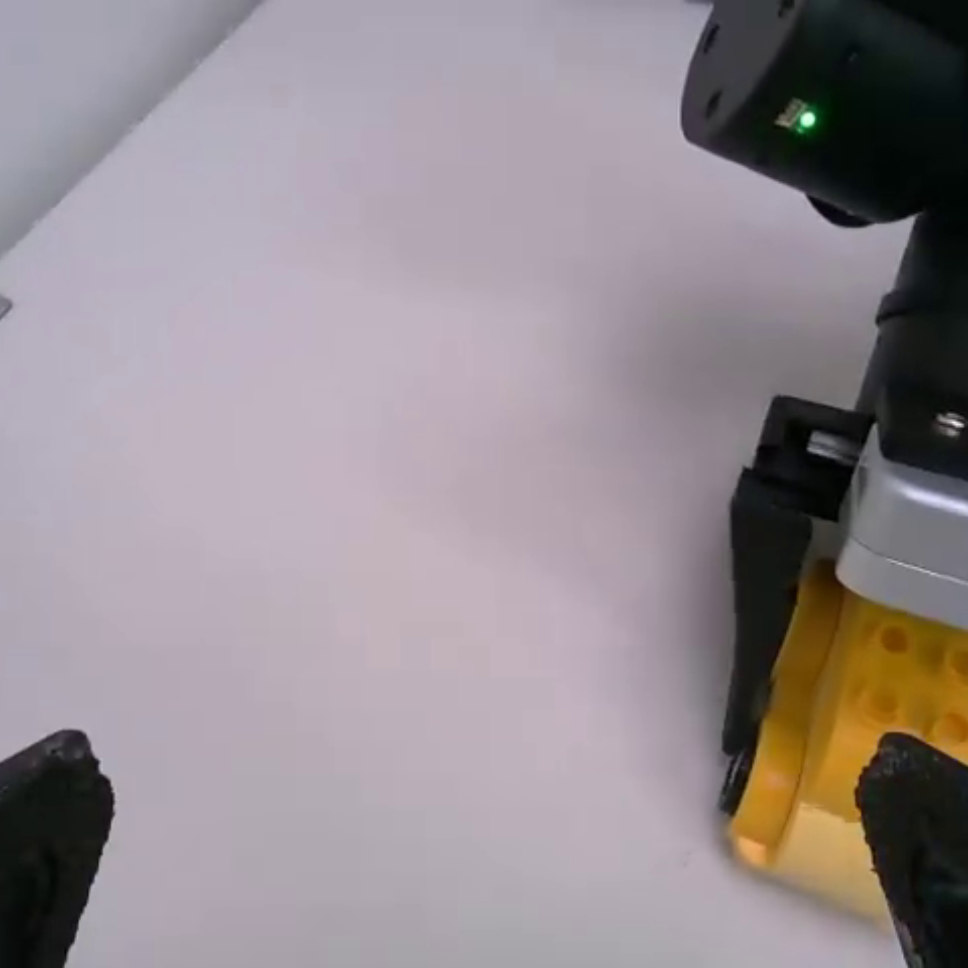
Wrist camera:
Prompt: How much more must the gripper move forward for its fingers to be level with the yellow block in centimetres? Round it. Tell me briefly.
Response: Roughly 8 cm.

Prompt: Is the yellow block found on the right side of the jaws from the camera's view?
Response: yes

